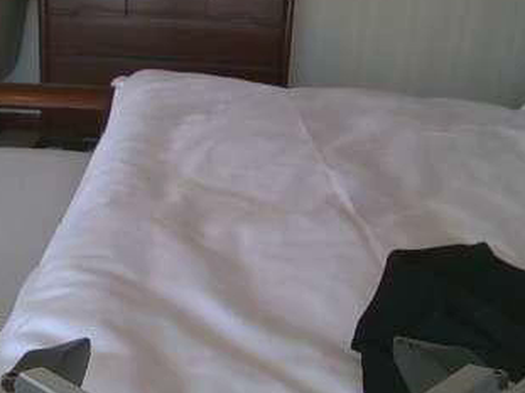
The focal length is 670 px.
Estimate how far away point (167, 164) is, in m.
0.909
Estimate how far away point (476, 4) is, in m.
3.402
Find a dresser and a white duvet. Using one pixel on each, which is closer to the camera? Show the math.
Dresser: at (115, 21), depth ≈ 292.1 cm
White duvet: at (235, 220), depth ≈ 68.7 cm
Compare the depths: 68.7 < 292.1
Answer: white duvet
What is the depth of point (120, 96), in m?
1.463
